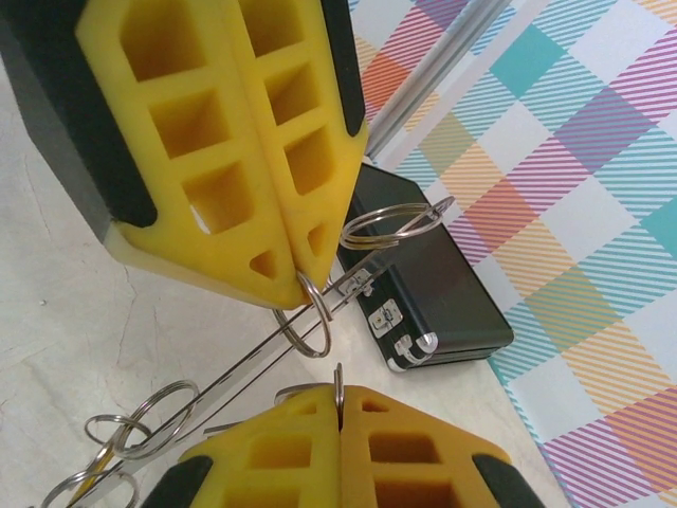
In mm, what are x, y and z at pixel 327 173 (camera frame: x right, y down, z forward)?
(-1, -17, 85)

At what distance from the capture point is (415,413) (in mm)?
77

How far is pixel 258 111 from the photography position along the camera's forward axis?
0.07m

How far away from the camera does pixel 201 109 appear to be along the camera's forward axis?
0.07m

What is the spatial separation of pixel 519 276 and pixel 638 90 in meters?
0.29

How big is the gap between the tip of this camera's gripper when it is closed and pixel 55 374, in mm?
236

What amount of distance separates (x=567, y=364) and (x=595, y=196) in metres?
0.23

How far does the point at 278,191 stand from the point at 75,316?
0.27 meters

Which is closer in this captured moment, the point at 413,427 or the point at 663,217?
the point at 413,427

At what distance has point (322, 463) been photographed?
0.204 ft

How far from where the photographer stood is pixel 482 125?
2.278ft

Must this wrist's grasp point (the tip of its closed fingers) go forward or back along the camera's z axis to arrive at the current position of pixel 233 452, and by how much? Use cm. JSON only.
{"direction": "back", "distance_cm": 2.7}

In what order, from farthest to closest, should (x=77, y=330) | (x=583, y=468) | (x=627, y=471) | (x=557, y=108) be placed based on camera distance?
(x=557, y=108) > (x=583, y=468) > (x=627, y=471) > (x=77, y=330)

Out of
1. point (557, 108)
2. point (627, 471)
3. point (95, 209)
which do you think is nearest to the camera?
point (95, 209)

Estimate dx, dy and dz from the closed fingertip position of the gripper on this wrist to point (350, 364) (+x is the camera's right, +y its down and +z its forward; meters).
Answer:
(0.016, 0.074, 0.321)

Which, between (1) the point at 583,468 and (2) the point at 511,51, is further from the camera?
(2) the point at 511,51

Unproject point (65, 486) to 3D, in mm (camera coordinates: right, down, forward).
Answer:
(-138, 119, 212)

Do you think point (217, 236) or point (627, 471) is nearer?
point (217, 236)

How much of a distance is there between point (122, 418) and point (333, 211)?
22.7 centimetres

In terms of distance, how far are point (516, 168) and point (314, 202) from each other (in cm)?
64.2

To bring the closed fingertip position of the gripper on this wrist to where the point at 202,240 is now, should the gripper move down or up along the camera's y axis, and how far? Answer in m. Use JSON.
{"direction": "up", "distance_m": 0.037}

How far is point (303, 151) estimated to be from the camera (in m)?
0.09

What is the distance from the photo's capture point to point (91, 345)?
27.4 cm

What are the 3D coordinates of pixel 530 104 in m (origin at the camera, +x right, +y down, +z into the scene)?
(0.305, -0.234, 0.640)

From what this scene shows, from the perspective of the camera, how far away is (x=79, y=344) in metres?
0.27

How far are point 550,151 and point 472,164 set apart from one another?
12.5 centimetres

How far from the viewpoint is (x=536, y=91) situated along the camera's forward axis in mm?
636
